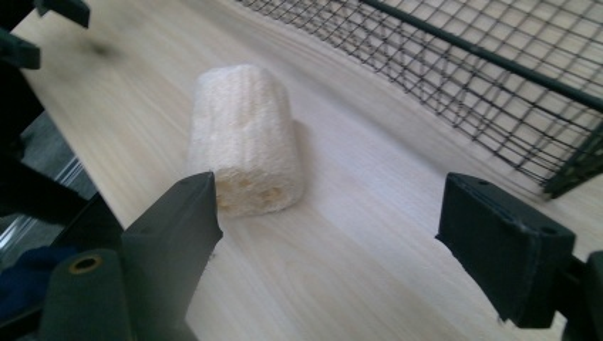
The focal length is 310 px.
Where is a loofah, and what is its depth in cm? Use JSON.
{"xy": [245, 134], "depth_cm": 16.1}
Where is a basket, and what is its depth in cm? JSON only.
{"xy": [462, 70], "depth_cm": 19.7}
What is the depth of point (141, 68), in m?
0.300
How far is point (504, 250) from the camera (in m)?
0.072
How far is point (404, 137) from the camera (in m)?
0.195
